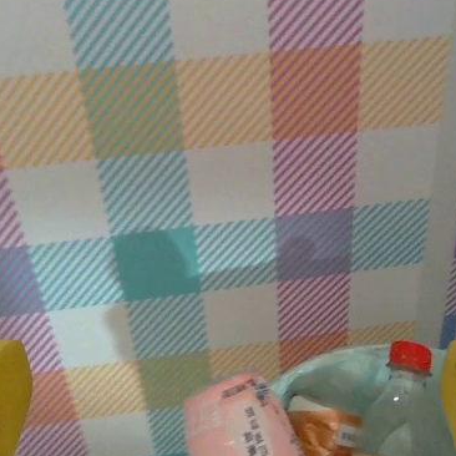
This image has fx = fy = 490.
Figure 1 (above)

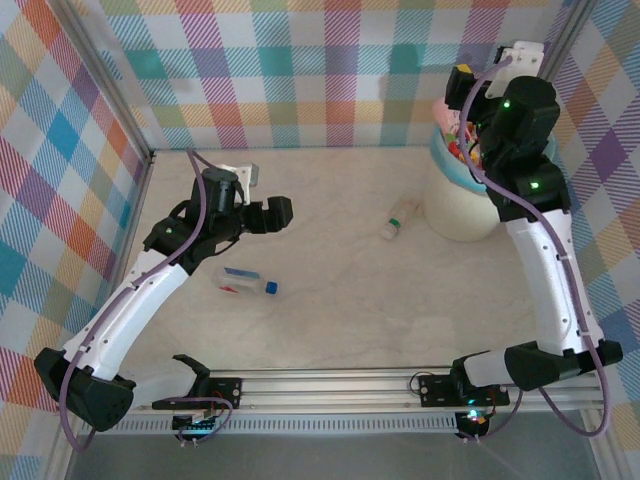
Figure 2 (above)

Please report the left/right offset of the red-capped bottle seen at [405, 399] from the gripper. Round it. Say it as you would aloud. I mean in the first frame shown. fourteen centimetres to the right
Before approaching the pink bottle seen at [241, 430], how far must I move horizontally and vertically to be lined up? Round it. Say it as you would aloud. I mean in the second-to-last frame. one centimetre to the right, nineteen centimetres down
